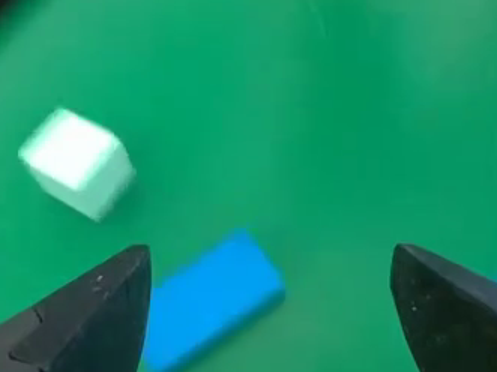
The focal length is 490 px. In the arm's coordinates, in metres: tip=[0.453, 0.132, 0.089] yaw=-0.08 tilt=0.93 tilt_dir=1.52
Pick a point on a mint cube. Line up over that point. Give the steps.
Mint cube: pixel (75, 162)
Where the gripper would land: (263, 368)
Error right in the picture ~ -0.073 m
Error up in the picture ~ 0.073 m
Picture right, in the arm's axes = (cos(yaw), sin(yaw)) = (cos(-0.08), sin(-0.08)) = (0.997, -0.080)
Picture up, in the arm's axes = (-sin(yaw), cos(yaw)) = (0.080, 0.997)
Move = error right * picture right + error up * picture up = -0.073 * (0.997, -0.080) + 0.073 * (0.080, 0.997) = (-0.067, 0.079) m
New position = tip + move = (0.453, 0.132) + (-0.067, 0.079) = (0.386, 0.211) m
Length of the move = sqrt((-0.067)**2 + 0.079**2) = 0.104 m
Lined up to begin with (within 0.02 m)? 0.104 >= 0.02, so no
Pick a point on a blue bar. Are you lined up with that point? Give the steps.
Blue bar: pixel (210, 302)
Where the gripper would land: (263, 368)
Error right in the picture ~ -0.019 m
Error up in the picture ~ 0.022 m
Picture right, in the arm's axes = (cos(yaw), sin(yaw)) = (cos(-0.08), sin(-0.08)) = (0.997, -0.080)
Picture up, in the arm's axes = (-sin(yaw), cos(yaw)) = (0.080, 0.997)
Move = error right * picture right + error up * picture up = -0.019 * (0.997, -0.080) + 0.022 * (0.080, 0.997) = (-0.017, 0.023) m
New position = tip + move = (0.453, 0.132) + (-0.017, 0.023) = (0.436, 0.155) m
Length of the move = sqrt((-0.017)**2 + 0.023**2) = 0.029 m
Lined up (within 0.02 m)? 0.029 >= 0.02, so no
